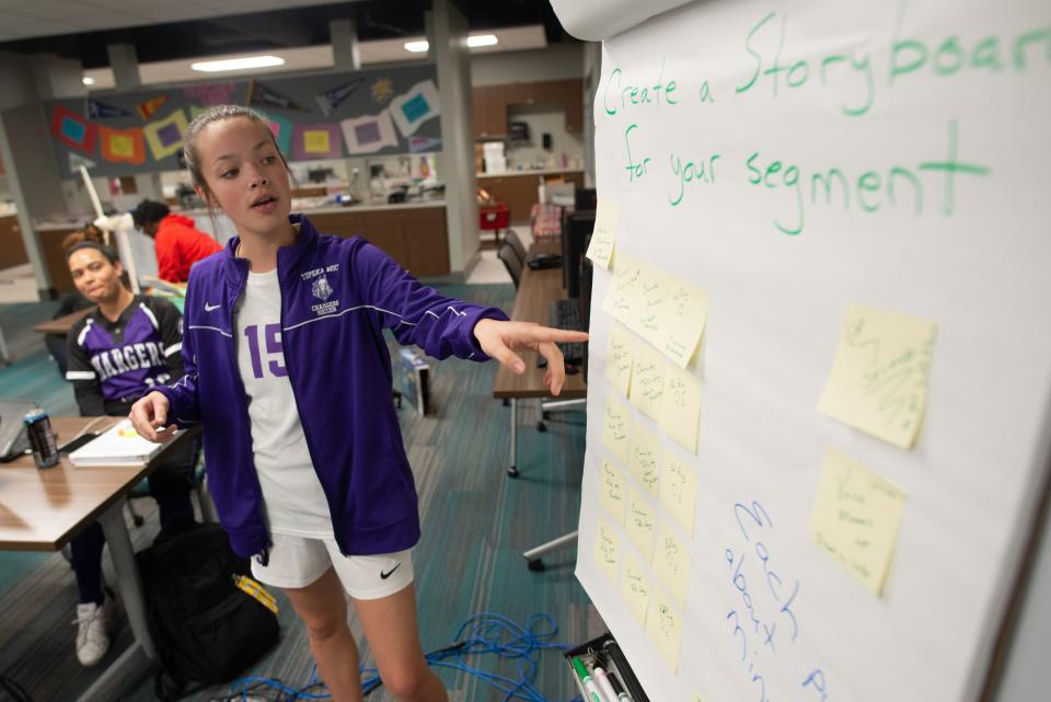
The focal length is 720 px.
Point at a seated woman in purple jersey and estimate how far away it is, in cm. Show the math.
Position in the image: (112, 389)
Edge pixels: (92, 665), (112, 251)
Span in pixels = sqrt((112 - 92)^2 + (665 - 251)^2) = 414 px
Actual span: about 123.4 cm
Distance = focal length * actual span / span in pixels = 720 * 123.4 / 414 = 214.6 cm
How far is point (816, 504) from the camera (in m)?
0.779
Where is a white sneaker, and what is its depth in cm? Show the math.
Position in the image: (93, 631)
Edge pixels: (87, 666), (106, 597)
Span in pixels = sqrt((106 - 87)^2 + (666 - 597)^2) = 72 px
Actual span: about 19.6 cm
Distance = focal length * actual span / span in pixels = 720 * 19.6 / 72 = 196.0 cm
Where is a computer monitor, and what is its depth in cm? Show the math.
Position in the image: (575, 248)
Edge pixels: (568, 297), (579, 210)
Span in pixels = sqrt((579 - 568)^2 + (297 - 210)^2) = 88 px
Actual span: about 30.1 cm
Distance = focal length * actual span / span in pixels = 720 * 30.1 / 88 = 246.3 cm
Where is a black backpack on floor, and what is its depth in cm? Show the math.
Position in the image: (201, 610)
Edge pixels: (186, 529), (215, 682)
Span in pixels = sqrt((215 - 186)^2 + (682 - 529)^2) = 156 px
Actual span: about 40.8 cm
Distance = focal length * actual span / span in pixels = 720 * 40.8 / 156 = 188.3 cm
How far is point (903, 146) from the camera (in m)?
0.686
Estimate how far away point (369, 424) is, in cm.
133.0
